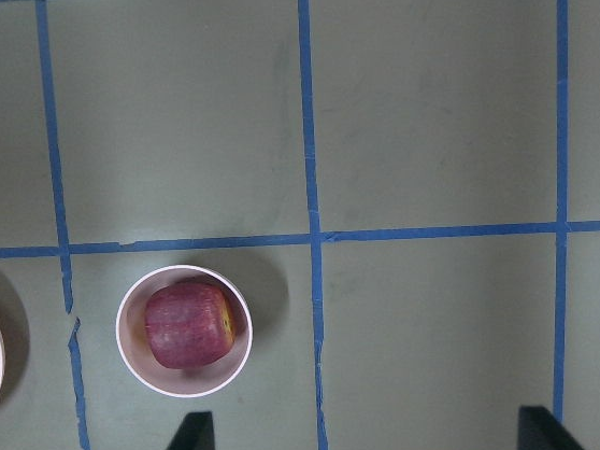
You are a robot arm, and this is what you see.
Query: Could you tell me whether the apple at pixel 188,320 would fit into a gap 6 in wide? Return a boolean.
Result: true
Query: From this vantage point, how far off is the apple at pixel 188,320? Report lengths in inches. Tell me briefly.
Result: The apple at pixel 188,320 has a depth from the camera of 16.6 in.
